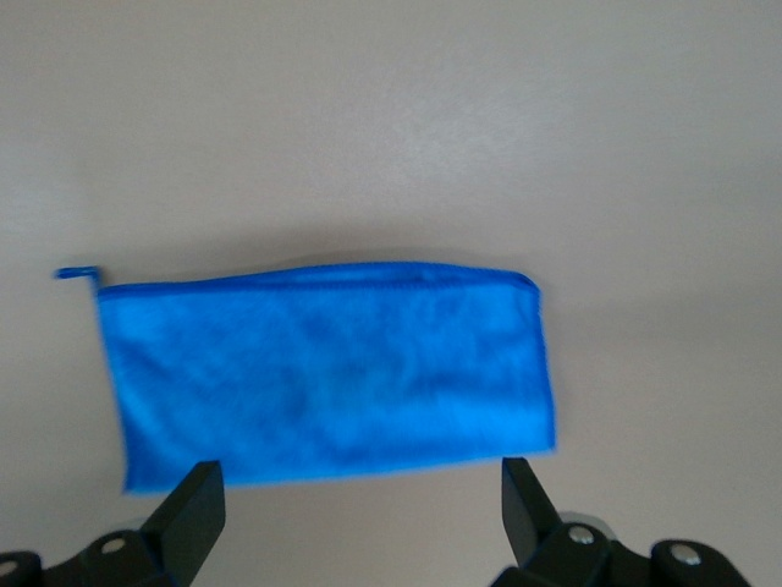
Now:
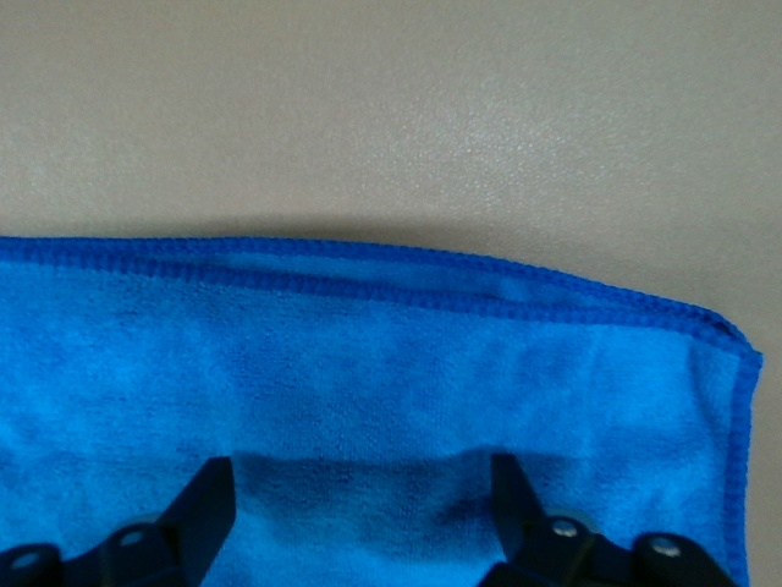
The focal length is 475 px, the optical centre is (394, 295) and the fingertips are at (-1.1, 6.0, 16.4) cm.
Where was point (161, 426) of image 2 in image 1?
[273, 360]
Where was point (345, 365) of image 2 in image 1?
[356, 320]
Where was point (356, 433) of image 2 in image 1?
[365, 350]
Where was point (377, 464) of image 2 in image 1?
[377, 362]
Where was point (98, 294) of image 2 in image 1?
[236, 303]
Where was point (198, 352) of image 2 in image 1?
[287, 323]
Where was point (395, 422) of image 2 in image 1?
[383, 342]
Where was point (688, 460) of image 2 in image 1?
[520, 343]
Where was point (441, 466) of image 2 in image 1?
[407, 360]
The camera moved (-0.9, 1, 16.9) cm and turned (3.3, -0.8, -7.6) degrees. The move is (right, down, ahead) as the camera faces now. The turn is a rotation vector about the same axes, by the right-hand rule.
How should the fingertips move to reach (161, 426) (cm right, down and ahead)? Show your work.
Same point in image 1: (273, 360)
Lens distortion: small
Corrected for the turn = (273, 360) rotated by (-3.3, 0.8, 7.6) degrees = (270, 371)
Disparity in x = 270 - 161 = 109 px
Pixels from centre = 270 - 394 = -124 px
Depth = (focal length · move right - pixels from centre · move ahead) / disparity = (475 · (-0.9) - (-124) · 16.9) / 109 = (-427.5 - (-2095.6)) / 109 = 1668.1 / 109 = 15.3 cm
Right of the camera = (x - centre x) · depth / focal length = (161 - 394) · 15.3 / 475 = -7.5 cm
Down from the camera = (y - centre y) · depth / focal length = (426 - 295) · 15.3 / 475 = 4.2 cm
From the fingertips = (right, down, depth) - fingertips = (-7.5, 4.2, 15.3) - (-1.1, 6.0, 16.4) = (-6.4, -1.8, -1.1) cm
Between the fingers? no
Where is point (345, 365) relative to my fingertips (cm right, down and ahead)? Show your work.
Same point in image 1: (356, 320)
Lens distortion: small
Corrected for the turn = (356, 320) rotated by (-3.3, 0.8, 7.6) degrees = (358, 343)
Disparity in y = 343 - 365 = -22 px
Pixels from centre = 343 - 295 = 48 px
Depth = (focal length · move down - pixels from centre · move ahead) / disparity = (475 · 1 - 48 · 16.9) / (-22) = (475 - 811.2) / (-22) = -336.2 / (-22) = 15.3 cm
Right of the camera = (x - centre x) · depth / focal length = (345 - 394) · 15.3 / 475 = -1.6 cm
Down from the camera = (y - centre y) · depth / focal length = (365 - 295) · 15.3 / 475 = 2.3 cm
From the fingertips = (right, down, depth) - fingertips = (-1.6, 2.3, 15.3) - (-1.1, 6.0, 16.4) = (-0.5, -3.7, -1.1) cm
Between the fingers? no
